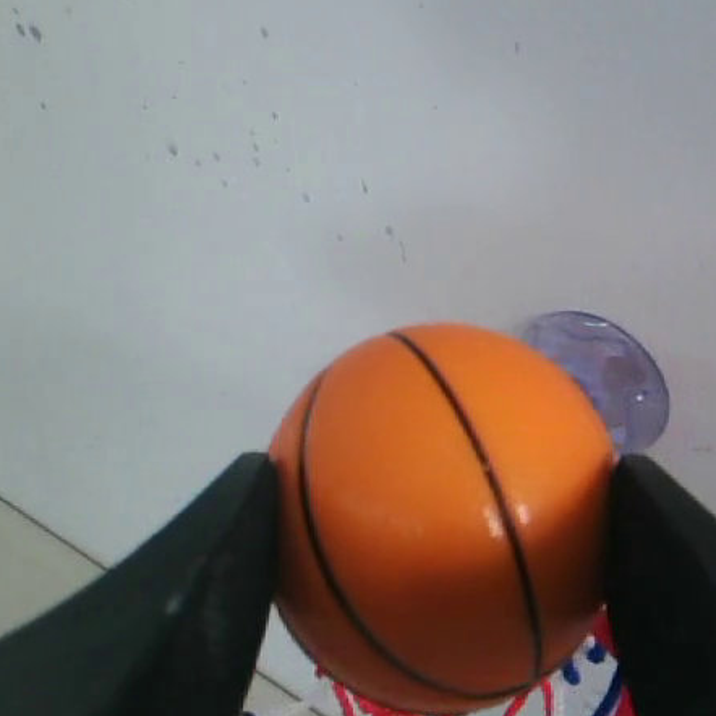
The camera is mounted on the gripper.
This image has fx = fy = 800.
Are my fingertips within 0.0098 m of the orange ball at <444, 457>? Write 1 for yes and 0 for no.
0

